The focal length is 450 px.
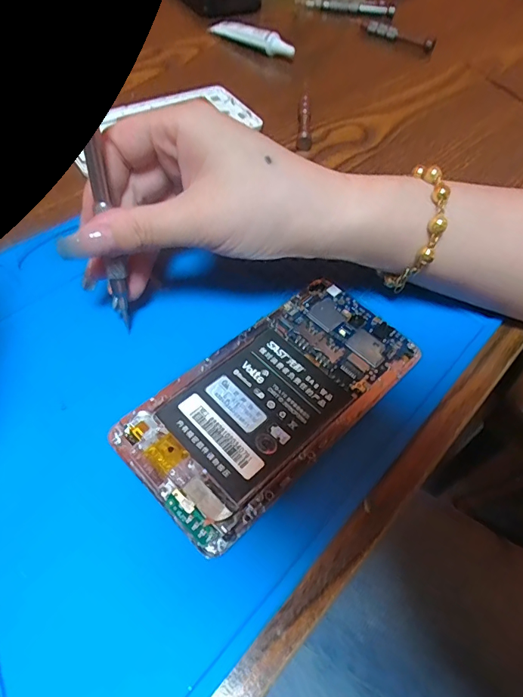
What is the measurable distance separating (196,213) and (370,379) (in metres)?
0.11

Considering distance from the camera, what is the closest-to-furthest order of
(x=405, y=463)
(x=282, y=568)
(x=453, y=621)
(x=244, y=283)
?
(x=282, y=568) → (x=405, y=463) → (x=244, y=283) → (x=453, y=621)

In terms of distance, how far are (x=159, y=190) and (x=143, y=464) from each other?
126 mm

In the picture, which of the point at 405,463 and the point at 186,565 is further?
the point at 405,463

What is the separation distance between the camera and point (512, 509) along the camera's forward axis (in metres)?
0.51

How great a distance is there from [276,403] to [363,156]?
0.23 metres

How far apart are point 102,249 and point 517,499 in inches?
20.74

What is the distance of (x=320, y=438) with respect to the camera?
0.20m

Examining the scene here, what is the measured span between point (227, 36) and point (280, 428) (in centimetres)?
43.1

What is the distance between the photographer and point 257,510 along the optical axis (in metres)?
0.18

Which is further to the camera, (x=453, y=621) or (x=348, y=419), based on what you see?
(x=453, y=621)

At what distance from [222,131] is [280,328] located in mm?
94

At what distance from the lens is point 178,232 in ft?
0.62

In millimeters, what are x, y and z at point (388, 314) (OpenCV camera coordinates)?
(70, -19, 247)

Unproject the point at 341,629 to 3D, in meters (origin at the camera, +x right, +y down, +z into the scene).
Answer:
(0.053, 0.186, 0.299)

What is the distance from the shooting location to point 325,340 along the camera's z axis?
0.22 m

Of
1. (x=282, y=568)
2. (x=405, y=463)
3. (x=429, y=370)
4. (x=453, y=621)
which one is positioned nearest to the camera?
(x=282, y=568)

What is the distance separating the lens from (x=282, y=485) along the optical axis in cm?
18.2

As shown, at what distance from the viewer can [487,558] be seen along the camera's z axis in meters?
0.33

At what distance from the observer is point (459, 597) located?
30.7 centimetres

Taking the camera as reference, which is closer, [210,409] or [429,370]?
[210,409]

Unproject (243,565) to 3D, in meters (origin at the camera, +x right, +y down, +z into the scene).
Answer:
(-0.007, 0.083, 0.172)

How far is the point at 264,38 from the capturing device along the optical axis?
0.43 m
